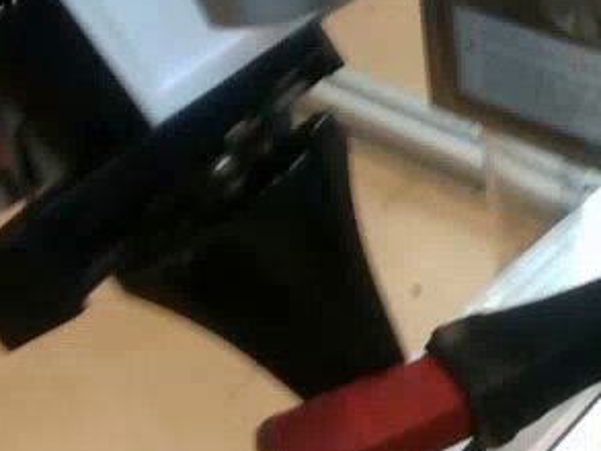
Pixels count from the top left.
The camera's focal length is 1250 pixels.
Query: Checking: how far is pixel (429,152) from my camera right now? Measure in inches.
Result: 26.0 in.
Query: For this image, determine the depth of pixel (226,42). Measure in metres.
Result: 0.288 m.
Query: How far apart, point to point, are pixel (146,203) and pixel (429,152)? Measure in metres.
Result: 0.401 m.
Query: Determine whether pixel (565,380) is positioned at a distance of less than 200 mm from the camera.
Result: No.
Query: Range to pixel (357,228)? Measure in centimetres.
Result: 31.5 cm.
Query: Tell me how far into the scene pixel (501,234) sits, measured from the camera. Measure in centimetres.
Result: 59.0 cm.
